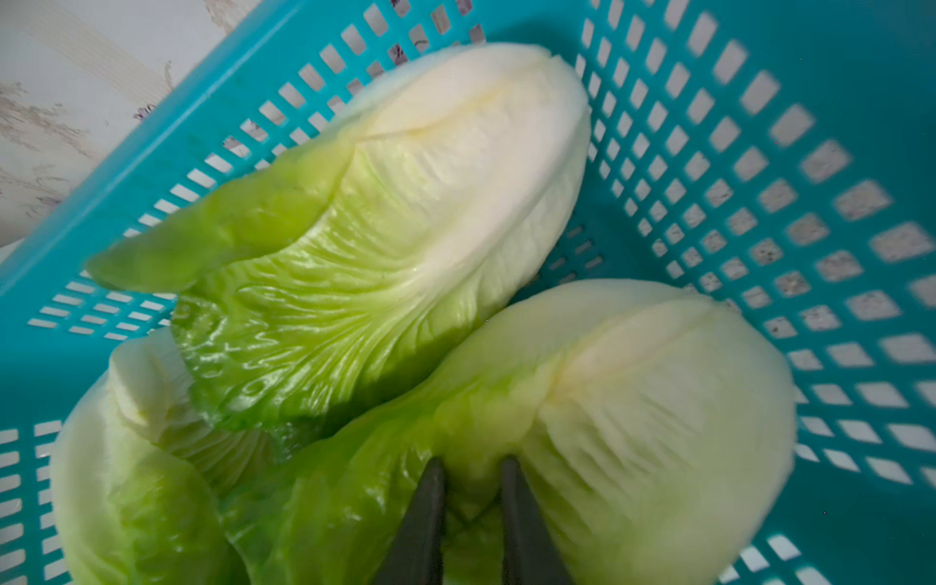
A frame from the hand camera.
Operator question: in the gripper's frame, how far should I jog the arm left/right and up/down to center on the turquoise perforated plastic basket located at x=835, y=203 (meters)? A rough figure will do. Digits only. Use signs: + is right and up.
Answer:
(0.08, 0.07)
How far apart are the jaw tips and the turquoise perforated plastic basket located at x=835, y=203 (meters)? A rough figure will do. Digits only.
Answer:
0.11
